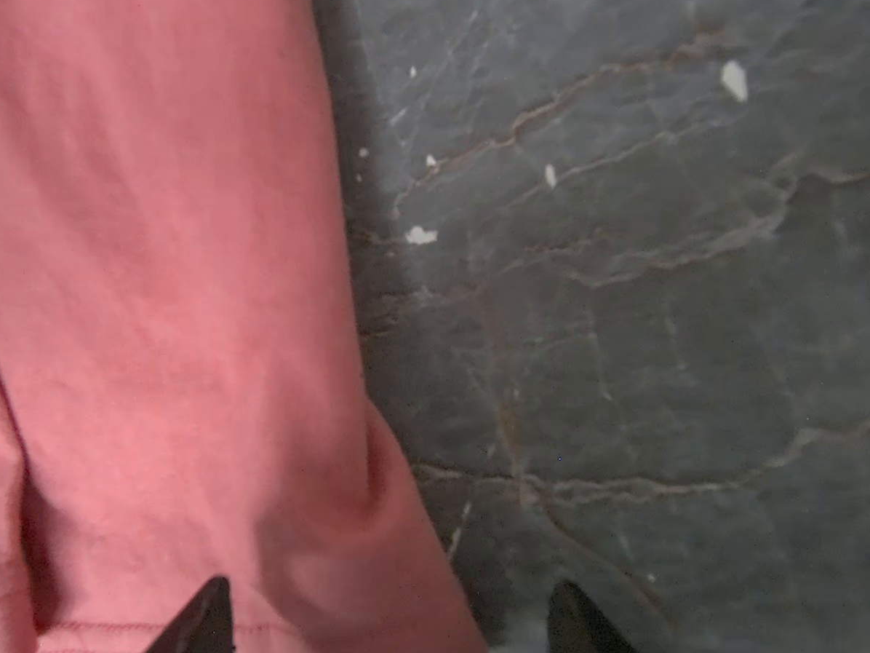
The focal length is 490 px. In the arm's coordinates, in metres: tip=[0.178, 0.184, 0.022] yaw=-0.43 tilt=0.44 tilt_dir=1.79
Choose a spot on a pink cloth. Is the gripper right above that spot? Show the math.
Pink cloth: pixel (52, 413)
Spot straight below the gripper: (396, 579)
Gap right in the picture: about -0.084 m
Gap up in the picture: about 0.027 m
Picture right, in the arm's axes = (cos(yaw), sin(yaw)) = (cos(-0.43), sin(-0.43)) = (0.909, -0.417)
Picture up, in the arm's axes = (-sin(yaw), cos(yaw)) = (0.417, 0.909)
Move = gap right * picture right + gap up * picture up = -0.084 * (0.909, -0.417) + 0.027 * (0.417, 0.909) = (-0.065, 0.060) m
Goal = tip + move = (0.178, 0.184) + (-0.065, 0.060) = (0.113, 0.244) m
Distance to move = sqrt((-0.065)^2 + 0.060^2) = 0.088 m
Lined up (within 0.02 m)? 0.088 >= 0.02, so no
